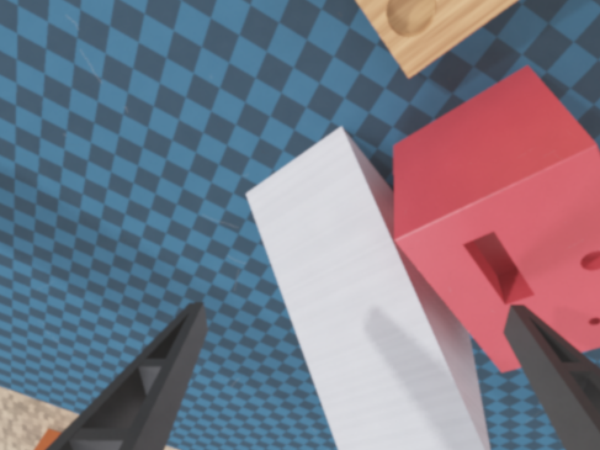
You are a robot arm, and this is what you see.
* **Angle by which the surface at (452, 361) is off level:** 89 degrees
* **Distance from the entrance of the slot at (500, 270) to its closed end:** 1.6 centimeters
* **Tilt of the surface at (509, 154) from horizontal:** 90 degrees
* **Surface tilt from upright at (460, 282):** 90 degrees
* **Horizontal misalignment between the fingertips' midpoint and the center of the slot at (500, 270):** 5.2 centimeters
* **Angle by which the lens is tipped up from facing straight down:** 39 degrees
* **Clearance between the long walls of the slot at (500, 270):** 1.1 centimeters
